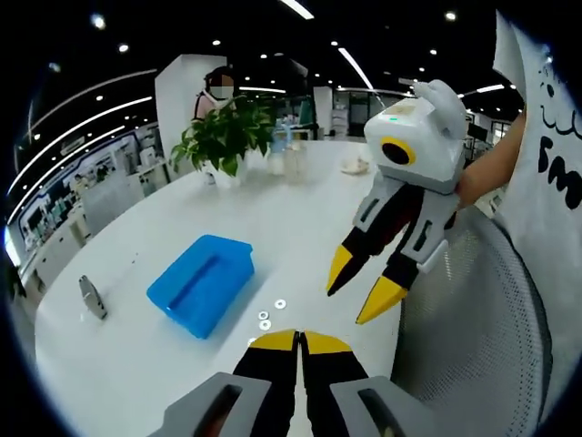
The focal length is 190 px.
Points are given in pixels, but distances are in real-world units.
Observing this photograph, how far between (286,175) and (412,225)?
0.57 metres

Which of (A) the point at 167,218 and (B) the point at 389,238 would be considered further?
(A) the point at 167,218

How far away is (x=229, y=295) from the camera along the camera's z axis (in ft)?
0.88

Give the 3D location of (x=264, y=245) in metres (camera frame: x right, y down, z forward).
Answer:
(-0.077, 0.021, 0.391)

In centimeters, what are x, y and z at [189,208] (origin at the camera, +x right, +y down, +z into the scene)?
(-38.5, -9.4, 57.6)

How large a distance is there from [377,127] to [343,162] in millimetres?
709

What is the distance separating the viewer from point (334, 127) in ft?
17.23

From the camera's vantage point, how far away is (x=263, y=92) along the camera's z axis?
424.0 centimetres

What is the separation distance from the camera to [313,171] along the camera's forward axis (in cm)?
77.3

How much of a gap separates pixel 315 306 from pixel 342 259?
124mm

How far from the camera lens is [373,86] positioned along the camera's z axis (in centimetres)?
411.1

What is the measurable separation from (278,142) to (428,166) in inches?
26.93

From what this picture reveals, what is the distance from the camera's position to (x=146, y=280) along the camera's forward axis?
310 mm

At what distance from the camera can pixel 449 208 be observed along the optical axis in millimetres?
114

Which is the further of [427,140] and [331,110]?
[331,110]

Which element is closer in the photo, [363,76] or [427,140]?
[427,140]

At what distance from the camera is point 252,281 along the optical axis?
0.31 m

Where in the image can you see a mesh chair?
(483, 319)
